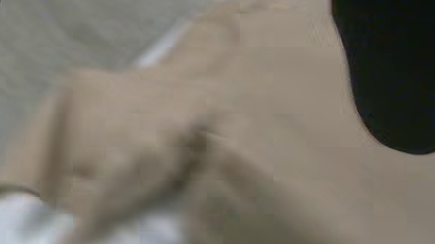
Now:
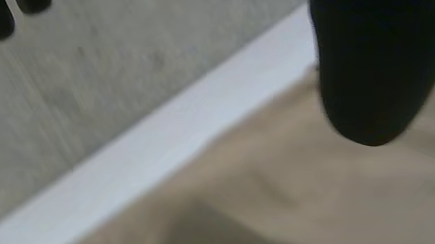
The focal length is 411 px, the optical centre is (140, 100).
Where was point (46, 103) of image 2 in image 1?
[70, 38]
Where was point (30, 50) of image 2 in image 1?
out of view
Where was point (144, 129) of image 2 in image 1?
[160, 52]
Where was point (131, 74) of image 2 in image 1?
[144, 2]
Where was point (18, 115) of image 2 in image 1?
[47, 51]
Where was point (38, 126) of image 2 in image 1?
[65, 60]
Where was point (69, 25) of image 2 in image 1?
out of view
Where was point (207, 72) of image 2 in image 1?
out of view
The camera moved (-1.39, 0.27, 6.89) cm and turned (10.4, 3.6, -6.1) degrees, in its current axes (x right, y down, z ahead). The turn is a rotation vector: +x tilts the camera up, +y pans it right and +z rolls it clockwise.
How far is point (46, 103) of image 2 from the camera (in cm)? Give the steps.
In image 1: (70, 38)
Lens distortion: small
Corrected for the turn = (70, 38) rotated by (-10.4, -3.6, 6.1) degrees = (47, 104)
Disparity in x = 47 − 46 = 1 px, too small to triangulate
Depth by eye ≈ 61.6 cm
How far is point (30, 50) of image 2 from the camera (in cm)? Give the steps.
In image 1: out of view, so can't triangulate
Depth by eye ≈ 60.7 cm
